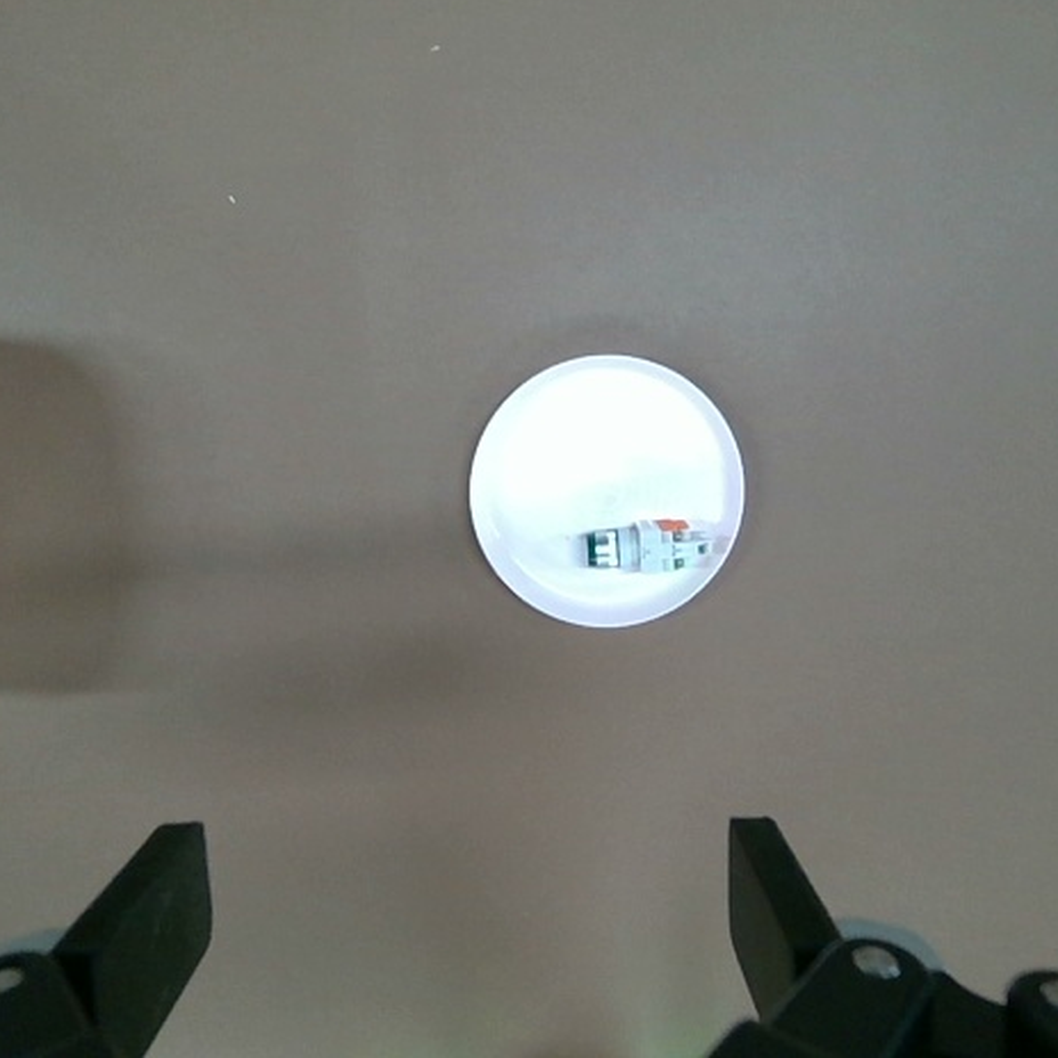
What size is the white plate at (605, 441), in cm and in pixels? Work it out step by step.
Real size ≈ 18.5 cm
Edges: (470, 491), (742, 491)
Size in pixels = 742 - 470 = 272 px
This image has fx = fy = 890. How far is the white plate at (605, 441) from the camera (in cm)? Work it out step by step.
Depth = focal length · real size / size in pixels = 890 · 18.5 / 272 = 60.5 cm
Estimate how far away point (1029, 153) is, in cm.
57.5
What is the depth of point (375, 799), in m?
0.65
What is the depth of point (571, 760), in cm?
64.1
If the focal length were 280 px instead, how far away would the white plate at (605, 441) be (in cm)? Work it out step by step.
Depth = focal length · real size / size in pixels = 280 · 18.5 / 272 = 19.0 cm
